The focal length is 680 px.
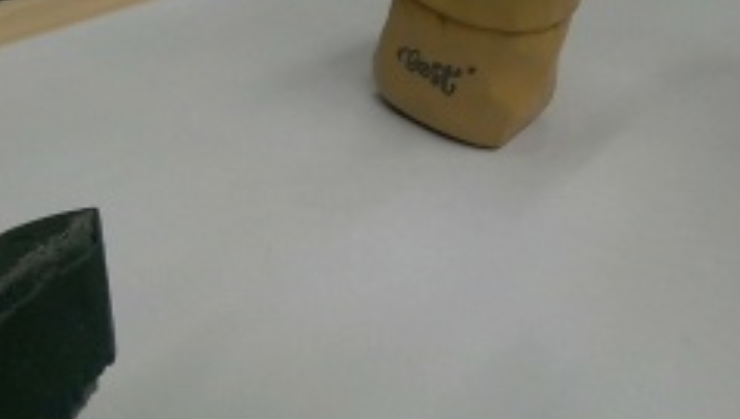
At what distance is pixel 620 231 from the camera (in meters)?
0.272

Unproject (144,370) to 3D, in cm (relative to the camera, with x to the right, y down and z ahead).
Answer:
(-6.8, 4.9, 20.5)

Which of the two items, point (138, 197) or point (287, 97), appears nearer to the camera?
point (138, 197)

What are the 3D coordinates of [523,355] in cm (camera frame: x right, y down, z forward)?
(5.0, 4.8, 22.1)

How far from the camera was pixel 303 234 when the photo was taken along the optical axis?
255mm

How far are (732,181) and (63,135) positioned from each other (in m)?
0.297

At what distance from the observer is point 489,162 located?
0.300 meters

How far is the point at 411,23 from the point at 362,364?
14.7 cm

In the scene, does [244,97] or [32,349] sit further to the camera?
[244,97]

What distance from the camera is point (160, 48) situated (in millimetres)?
350

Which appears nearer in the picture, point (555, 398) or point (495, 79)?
point (555, 398)

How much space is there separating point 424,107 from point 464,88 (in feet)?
0.079

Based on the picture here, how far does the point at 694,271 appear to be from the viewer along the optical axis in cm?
25.8

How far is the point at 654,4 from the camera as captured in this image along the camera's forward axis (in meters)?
0.449

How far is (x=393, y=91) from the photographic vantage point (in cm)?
31.0

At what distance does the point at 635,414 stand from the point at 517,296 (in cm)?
5.4

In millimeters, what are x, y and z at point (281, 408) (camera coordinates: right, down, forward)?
(-26, 58, 200)

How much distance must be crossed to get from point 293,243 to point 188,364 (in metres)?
0.061

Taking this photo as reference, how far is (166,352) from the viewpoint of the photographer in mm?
211

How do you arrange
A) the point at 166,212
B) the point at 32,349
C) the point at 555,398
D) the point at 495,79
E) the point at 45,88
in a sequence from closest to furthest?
the point at 32,349 < the point at 555,398 < the point at 166,212 < the point at 495,79 < the point at 45,88

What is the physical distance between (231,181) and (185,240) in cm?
3.7

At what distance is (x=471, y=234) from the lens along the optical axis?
0.263 m

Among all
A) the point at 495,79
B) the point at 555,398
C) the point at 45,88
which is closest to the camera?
the point at 555,398
